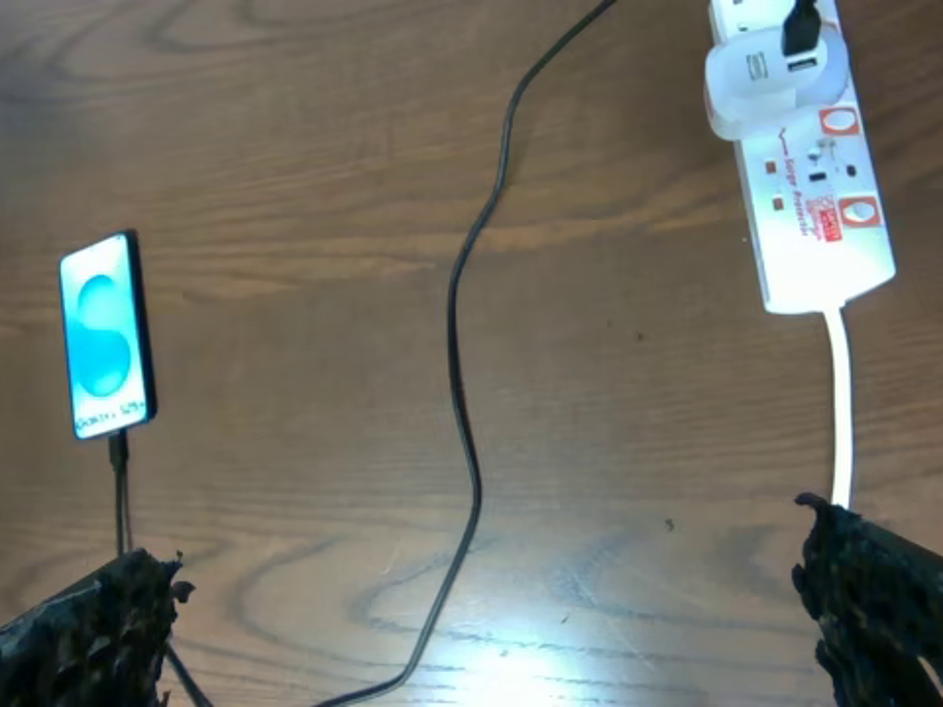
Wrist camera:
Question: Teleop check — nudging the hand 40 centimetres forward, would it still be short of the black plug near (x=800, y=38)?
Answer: No

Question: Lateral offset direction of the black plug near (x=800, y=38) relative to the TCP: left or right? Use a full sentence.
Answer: The black plug near (x=800, y=38) is positioned to the gripper's right.

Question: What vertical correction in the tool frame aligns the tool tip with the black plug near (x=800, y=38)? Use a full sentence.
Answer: The up/down offset of the black plug near (x=800, y=38) from the tool axis, in the gripper's frame, is 8.3 centimetres up.

